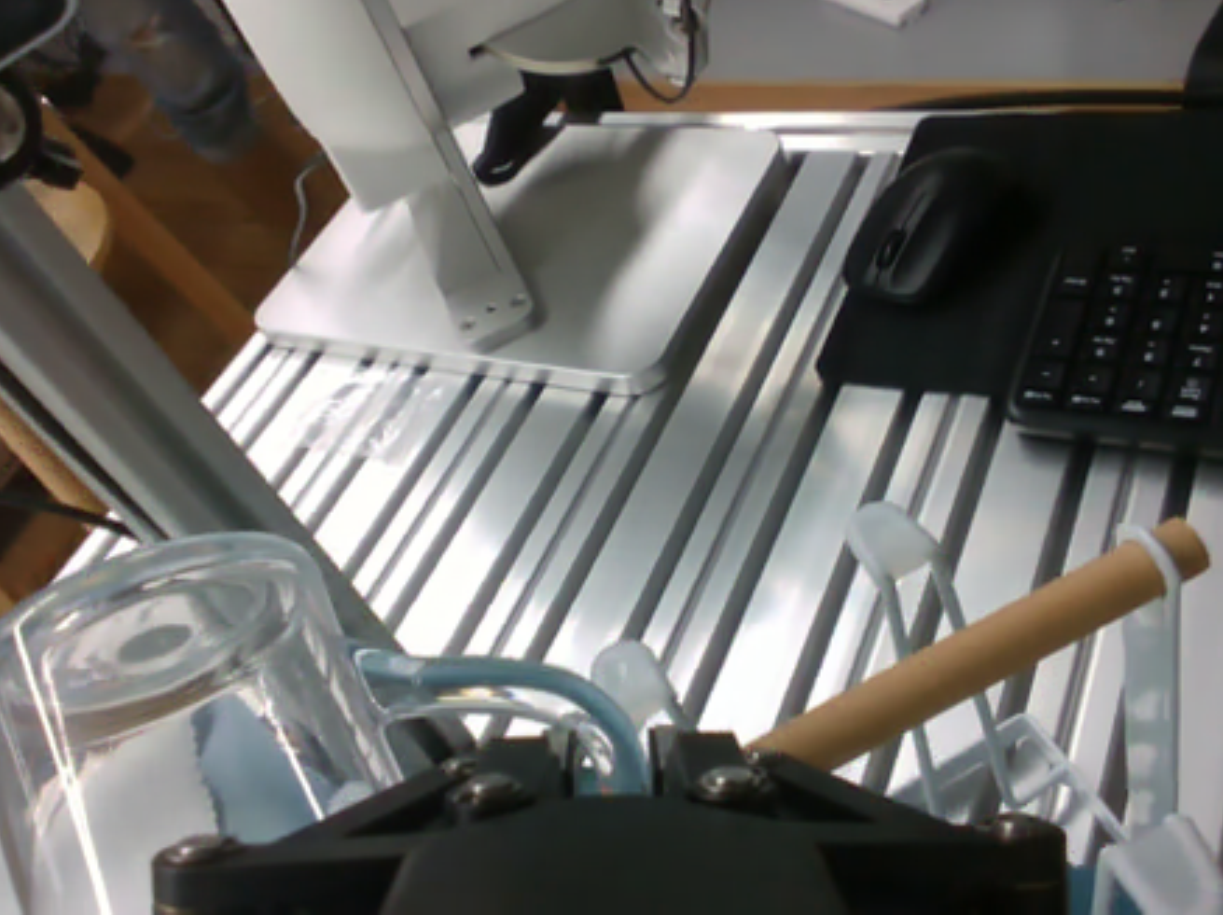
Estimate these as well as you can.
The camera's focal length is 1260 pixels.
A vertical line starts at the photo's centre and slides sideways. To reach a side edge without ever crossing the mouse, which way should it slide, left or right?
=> left
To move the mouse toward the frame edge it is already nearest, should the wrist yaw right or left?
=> left
